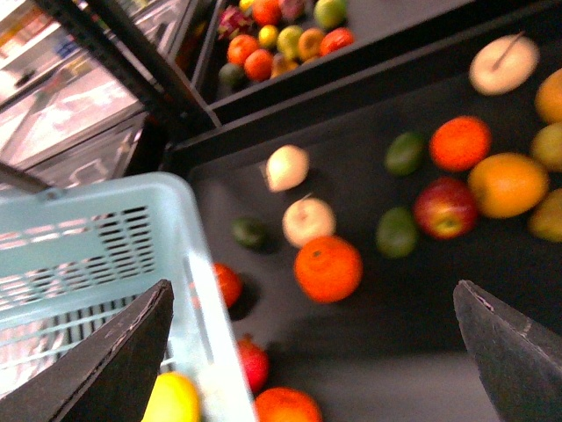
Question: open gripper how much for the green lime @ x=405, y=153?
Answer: 5.8 cm

